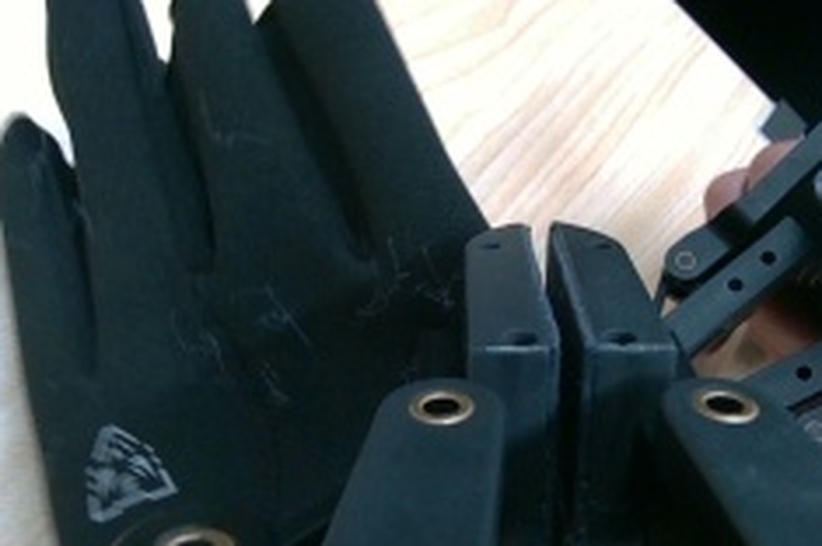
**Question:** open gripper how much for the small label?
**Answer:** 1.3cm.

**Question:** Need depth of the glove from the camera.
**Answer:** 17.7cm.

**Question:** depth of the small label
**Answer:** 13.5cm.

